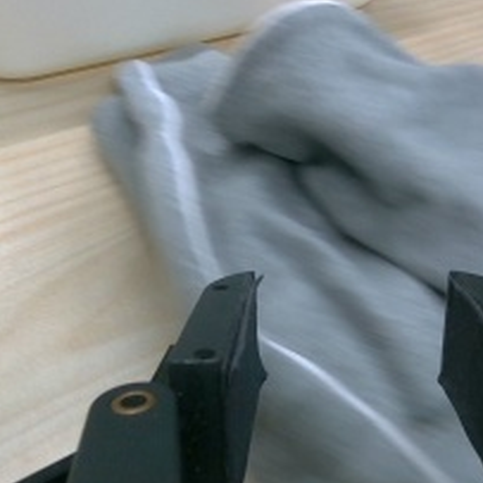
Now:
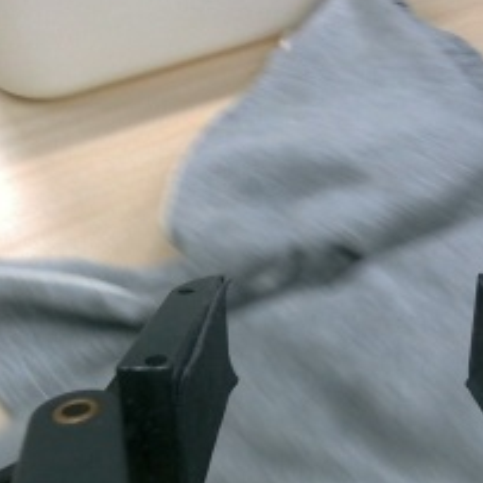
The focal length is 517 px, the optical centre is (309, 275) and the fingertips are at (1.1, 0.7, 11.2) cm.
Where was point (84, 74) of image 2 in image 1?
[52, 55]
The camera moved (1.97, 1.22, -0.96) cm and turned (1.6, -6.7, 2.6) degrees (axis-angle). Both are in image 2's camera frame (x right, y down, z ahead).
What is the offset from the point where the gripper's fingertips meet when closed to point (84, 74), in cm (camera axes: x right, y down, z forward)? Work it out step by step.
Same point in image 1: (52, 55)
Lens distortion: small
Corrected for the turn = (52, 55) rotated by (-1.6, 6.7, -2.6) degrees = (117, 92)
Shift in x = 117 − 84 = 33 px
Pixels from centre = 117 − 309 = -192 px
Depth = (focal length × move right − pixels from centre × move ahead) ÷ shift = (517 × 1.97 − (-192) × (-0.96)) ÷ 33 = (1018.49 − 184.32) ÷ 33 = 834.17 ÷ 33 = 25.3 cm
Right of the camera = (x − centre x) × depth ÷ focal length = (84 − 309) × 25.3 ÷ 517 = -11.0 cm
Down from the camera = (y − centre y) × depth ÷ focal length = (74 − 275) × 25.3 ÷ 517 = -9.8 cm
From the fingertips = (right, down, depth) − fingertips = (-11.0, -9.8, 25.3) − (1.1, 0.7, 11.2) = (-12.1, -10.5, 14.1) cm
Between the fingers? no
